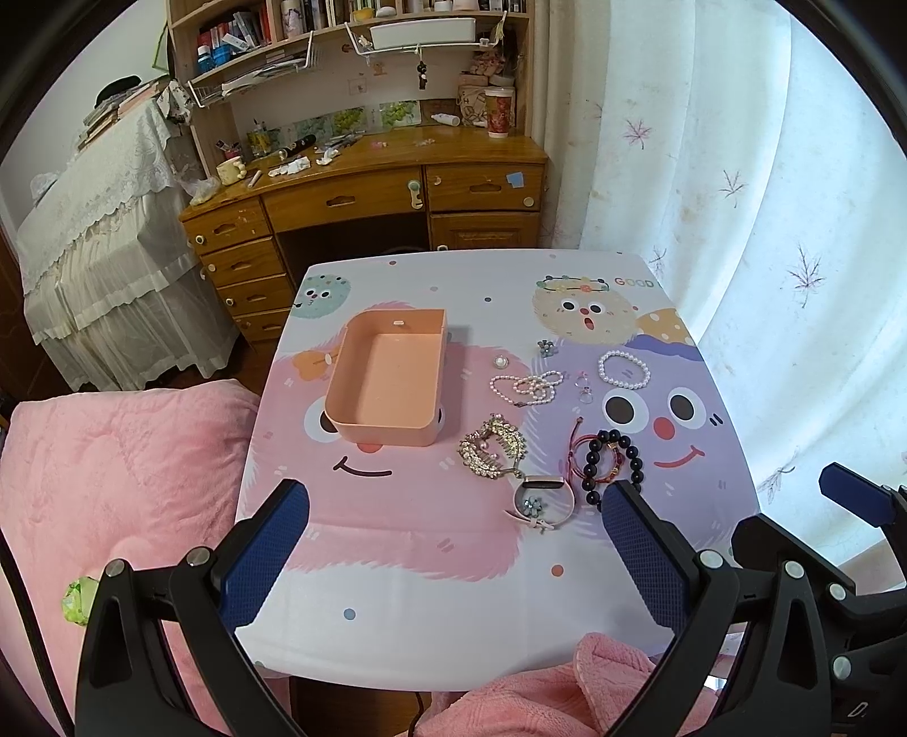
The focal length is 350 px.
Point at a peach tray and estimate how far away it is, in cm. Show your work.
Location: (385, 376)
Edges: (332, 374), (441, 382)
Size in pixels = sqrt((441 - 332)**2 + (382 - 374)**2) = 109 px
Physical size ~ 13.7 cm
Depth = focal length * physical size / size in pixels = 350 * 13.7 / 109 = 44.0 cm
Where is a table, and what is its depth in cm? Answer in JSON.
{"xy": [396, 623], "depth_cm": 27.9}
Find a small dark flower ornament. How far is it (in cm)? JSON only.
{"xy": [545, 347], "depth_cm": 45.6}
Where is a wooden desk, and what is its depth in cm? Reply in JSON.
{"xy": [369, 192], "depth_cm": 86.2}
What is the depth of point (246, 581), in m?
0.066
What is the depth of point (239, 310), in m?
1.166
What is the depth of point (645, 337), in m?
0.475
